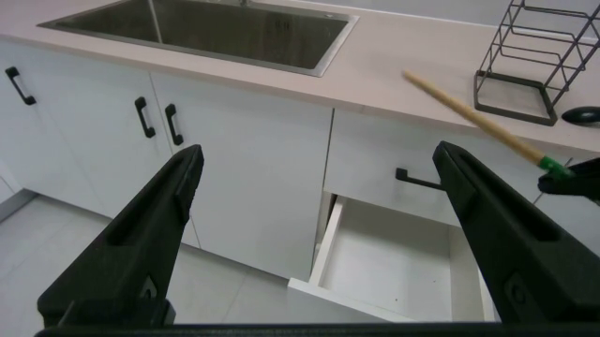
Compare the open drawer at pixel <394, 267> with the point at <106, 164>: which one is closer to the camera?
the open drawer at pixel <394, 267>
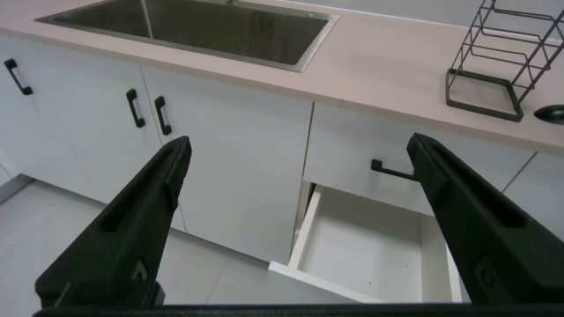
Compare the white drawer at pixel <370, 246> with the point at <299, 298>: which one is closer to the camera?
the point at <299, 298>
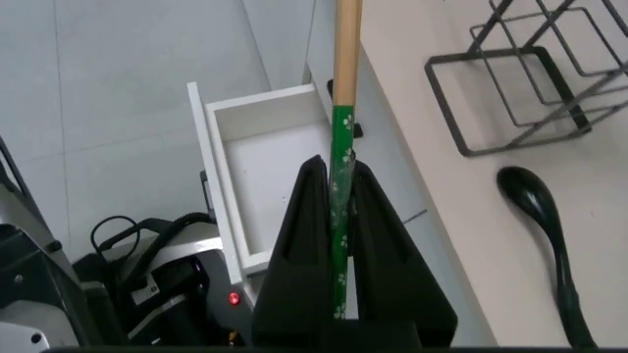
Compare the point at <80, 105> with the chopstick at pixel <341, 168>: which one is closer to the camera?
the chopstick at pixel <341, 168>
